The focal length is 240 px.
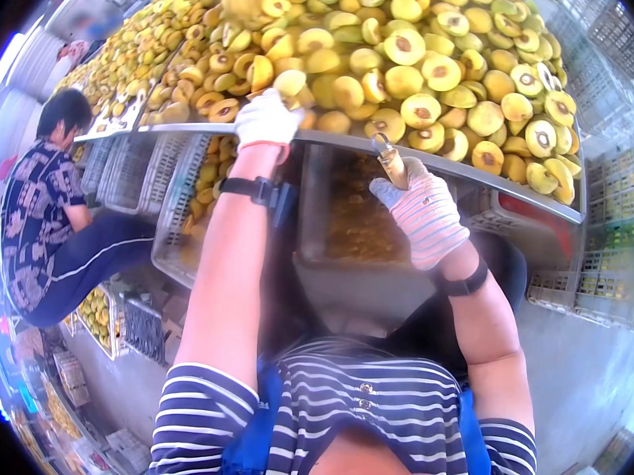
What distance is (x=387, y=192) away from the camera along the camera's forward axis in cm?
28.2

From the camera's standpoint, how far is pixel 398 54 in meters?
0.308

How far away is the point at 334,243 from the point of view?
2.526 feet

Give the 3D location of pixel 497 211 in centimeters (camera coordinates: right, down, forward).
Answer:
(45.9, -6.5, 49.3)

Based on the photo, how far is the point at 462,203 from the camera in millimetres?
734

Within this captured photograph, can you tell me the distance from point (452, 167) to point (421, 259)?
181mm

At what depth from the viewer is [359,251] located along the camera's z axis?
2.464ft

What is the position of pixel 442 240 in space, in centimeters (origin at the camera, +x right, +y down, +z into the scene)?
(14.0, 0.3, 24.7)

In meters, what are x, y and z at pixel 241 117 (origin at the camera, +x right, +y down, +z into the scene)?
(-0.122, -0.190, 0.341)

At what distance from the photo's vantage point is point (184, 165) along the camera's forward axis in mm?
695

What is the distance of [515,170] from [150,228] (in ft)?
3.112

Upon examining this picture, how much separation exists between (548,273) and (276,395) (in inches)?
36.75

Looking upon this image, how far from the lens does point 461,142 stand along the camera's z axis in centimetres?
33.2

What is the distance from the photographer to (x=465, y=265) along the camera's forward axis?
0.247 meters

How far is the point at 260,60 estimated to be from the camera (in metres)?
0.362
